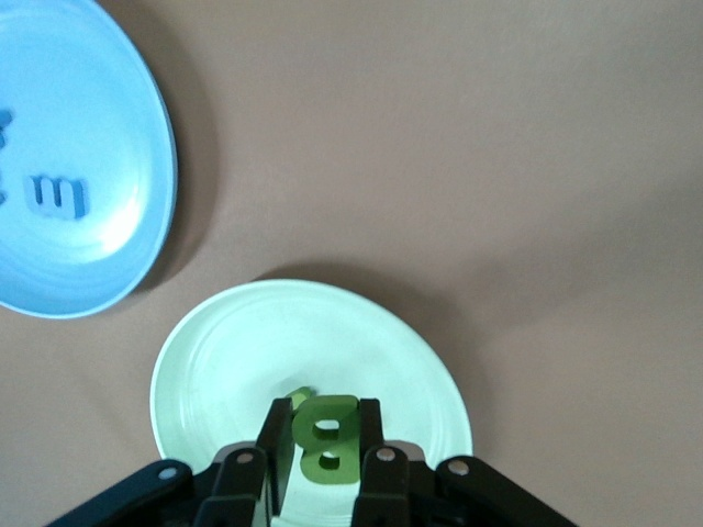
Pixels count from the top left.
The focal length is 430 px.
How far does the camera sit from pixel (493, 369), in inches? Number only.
9.6
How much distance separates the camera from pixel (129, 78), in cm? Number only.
23.4
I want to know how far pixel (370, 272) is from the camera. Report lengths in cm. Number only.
24.6
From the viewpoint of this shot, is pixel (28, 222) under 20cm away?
no
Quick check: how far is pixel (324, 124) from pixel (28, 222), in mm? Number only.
210
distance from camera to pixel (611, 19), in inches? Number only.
7.6
